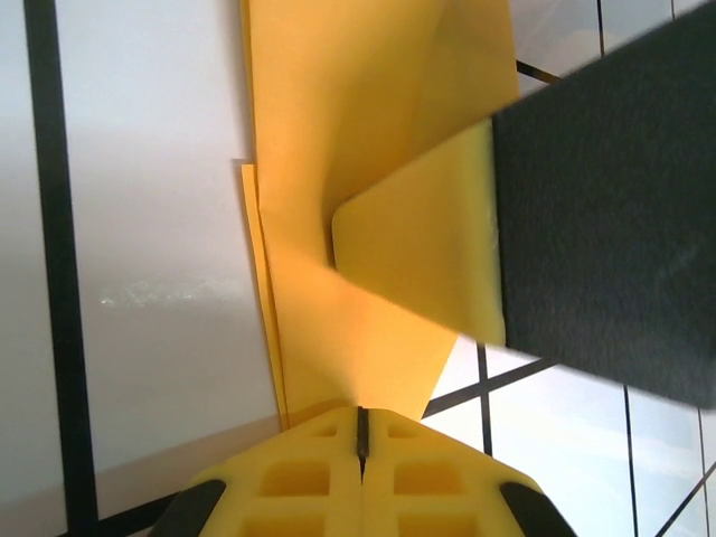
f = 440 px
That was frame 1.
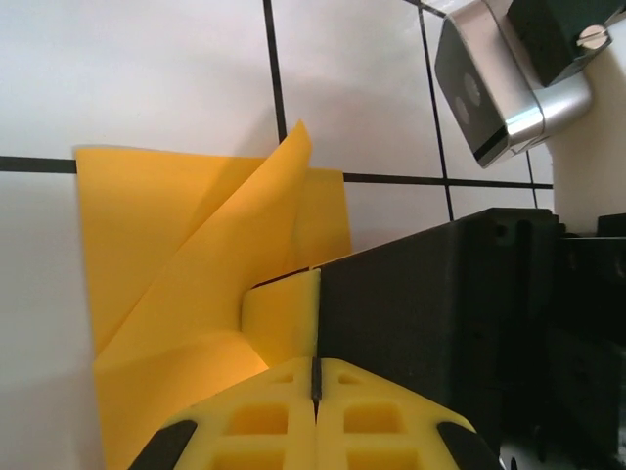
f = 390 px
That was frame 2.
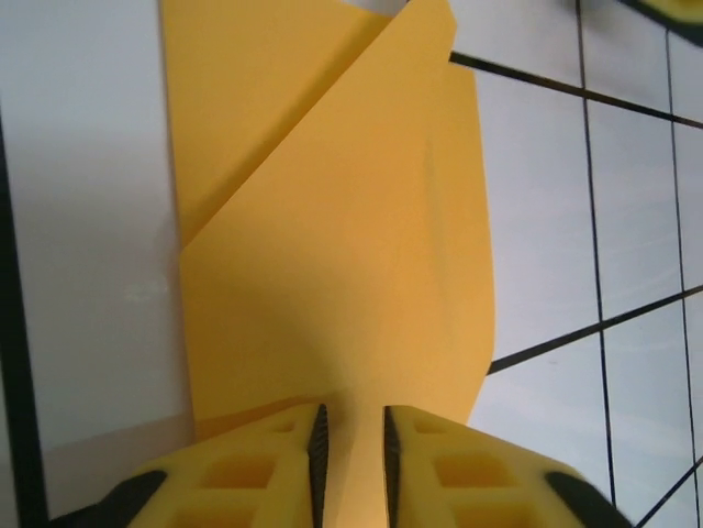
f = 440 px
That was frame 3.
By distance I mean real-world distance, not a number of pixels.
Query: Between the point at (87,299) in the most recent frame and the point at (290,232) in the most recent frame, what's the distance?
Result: 4 centimeters.
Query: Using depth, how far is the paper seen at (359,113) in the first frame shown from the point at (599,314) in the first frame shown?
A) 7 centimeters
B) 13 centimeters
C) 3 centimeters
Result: A
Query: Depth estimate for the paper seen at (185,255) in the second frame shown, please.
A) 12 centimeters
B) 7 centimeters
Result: A
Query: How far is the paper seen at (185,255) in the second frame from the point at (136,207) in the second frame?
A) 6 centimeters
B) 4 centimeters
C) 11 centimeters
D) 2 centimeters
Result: D
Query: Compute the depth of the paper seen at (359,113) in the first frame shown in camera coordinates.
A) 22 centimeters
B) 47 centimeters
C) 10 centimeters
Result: C
